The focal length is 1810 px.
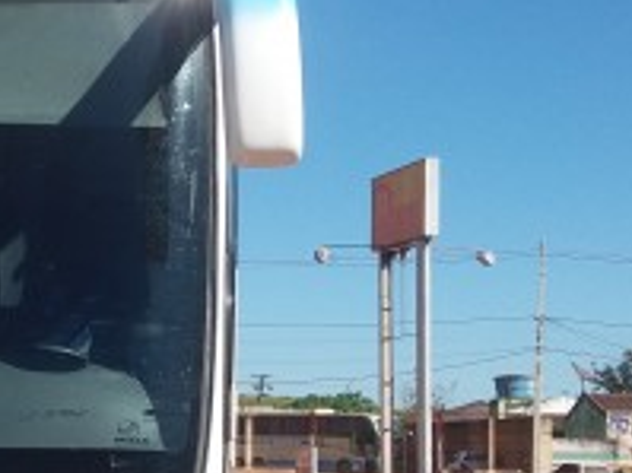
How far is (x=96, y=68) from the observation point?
5130mm

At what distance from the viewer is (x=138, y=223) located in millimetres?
5047

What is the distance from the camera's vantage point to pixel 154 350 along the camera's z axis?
16.0ft

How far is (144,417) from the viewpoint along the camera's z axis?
4777mm

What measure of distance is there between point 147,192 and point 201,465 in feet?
2.65

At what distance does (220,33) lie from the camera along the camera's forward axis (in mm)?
5212

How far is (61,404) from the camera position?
4.71m

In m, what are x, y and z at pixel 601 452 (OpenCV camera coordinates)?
(12.28, 9.42, 80.65)

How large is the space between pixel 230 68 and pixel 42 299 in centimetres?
84

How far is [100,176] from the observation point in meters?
5.05

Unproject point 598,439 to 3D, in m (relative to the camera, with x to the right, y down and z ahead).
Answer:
(12.32, 9.00, 81.83)

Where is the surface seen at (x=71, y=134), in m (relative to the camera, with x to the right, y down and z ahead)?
(-0.68, -0.29, 5.06)

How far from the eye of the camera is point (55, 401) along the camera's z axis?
4.71 meters

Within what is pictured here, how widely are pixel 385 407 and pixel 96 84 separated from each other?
103ft

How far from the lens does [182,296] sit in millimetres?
4990
